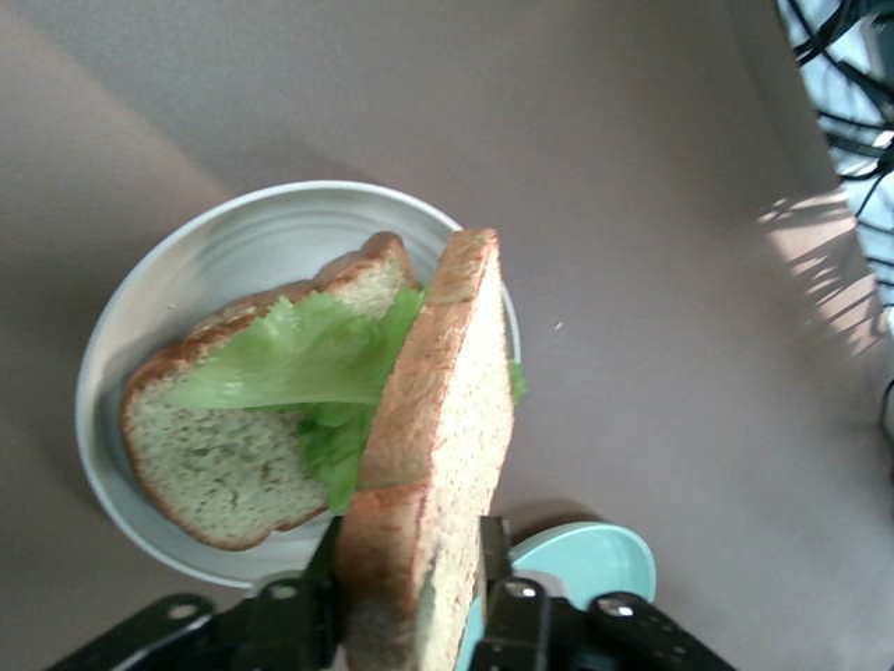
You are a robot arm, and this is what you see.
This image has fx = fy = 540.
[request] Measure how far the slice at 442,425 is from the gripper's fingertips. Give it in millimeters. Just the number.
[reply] 47
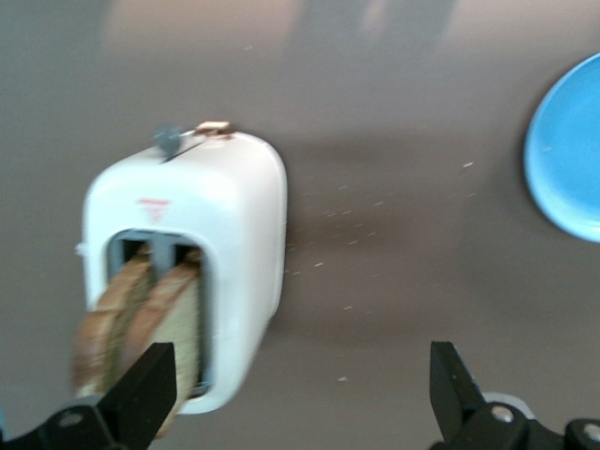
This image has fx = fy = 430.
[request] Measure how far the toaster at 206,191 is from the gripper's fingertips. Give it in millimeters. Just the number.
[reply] 177
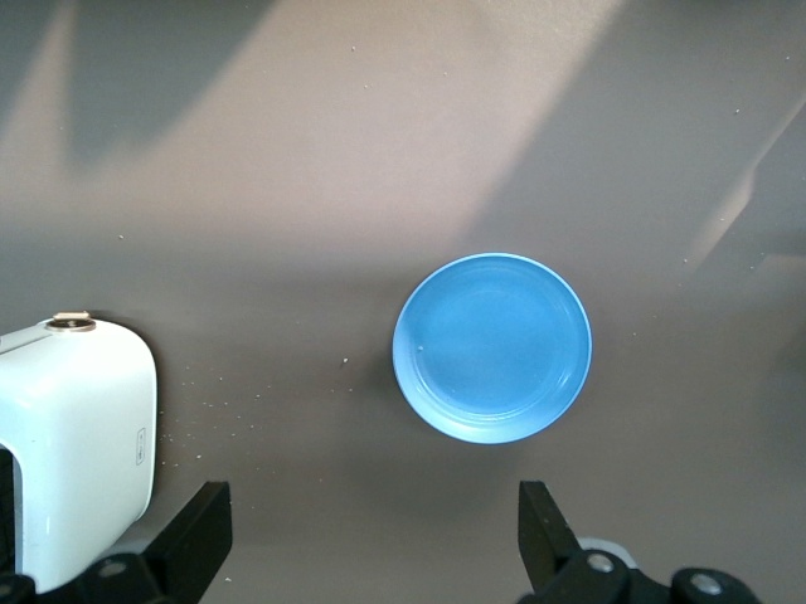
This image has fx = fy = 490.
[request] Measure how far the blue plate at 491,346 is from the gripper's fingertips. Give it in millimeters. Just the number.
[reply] 358
